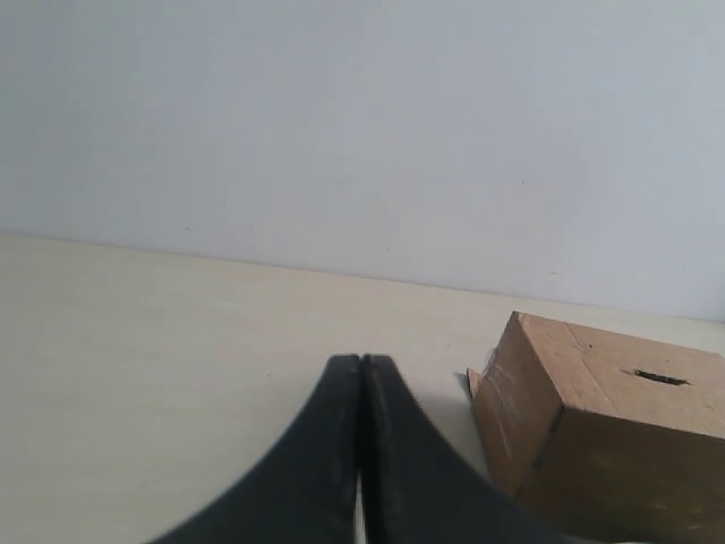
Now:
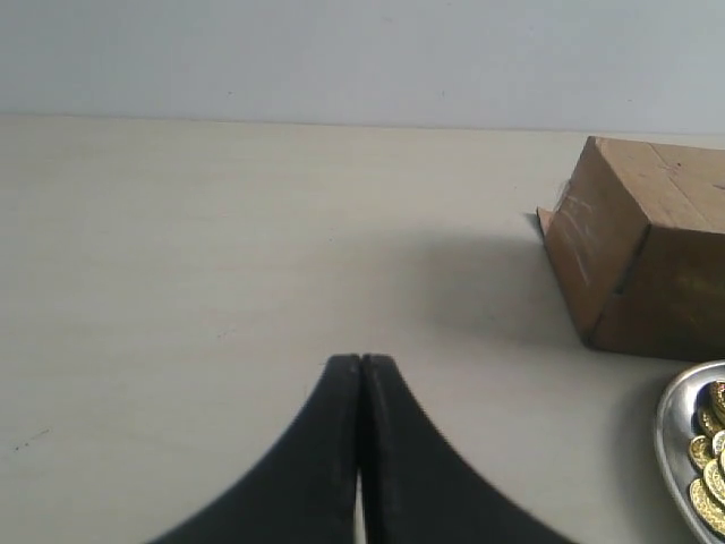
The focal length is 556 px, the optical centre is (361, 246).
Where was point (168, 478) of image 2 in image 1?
out of view
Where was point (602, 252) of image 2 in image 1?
[522, 424]
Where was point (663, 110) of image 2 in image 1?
[581, 284]
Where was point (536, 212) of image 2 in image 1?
[466, 373]
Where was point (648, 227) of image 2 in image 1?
[561, 407]
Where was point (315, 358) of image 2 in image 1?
hidden
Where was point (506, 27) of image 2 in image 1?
[446, 200]
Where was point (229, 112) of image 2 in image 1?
[183, 247]
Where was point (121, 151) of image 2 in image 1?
[68, 276]
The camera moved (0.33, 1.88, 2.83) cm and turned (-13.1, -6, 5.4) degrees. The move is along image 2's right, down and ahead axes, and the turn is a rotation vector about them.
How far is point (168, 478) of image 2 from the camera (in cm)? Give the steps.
In image 1: out of view, so can't triangulate
Depth by eye ≈ 29.2 cm
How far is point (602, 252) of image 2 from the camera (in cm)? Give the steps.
In image 1: (522, 424)
Lens distortion: small
Corrected for the turn = (522, 424) rotated by (13.1, 6, -5.4) degrees = (589, 277)
Shift in y = 277 - 252 = 25 px
Pixels from centre = 277 - 246 = 31 px
Depth = (focal length · move down - pixels from centre · move ahead) / shift = (556 · 1.88 - 31 · 2.83) / 25 = (1045.28 - 87.73) / 25 = 957.55 / 25 = 38.3 cm
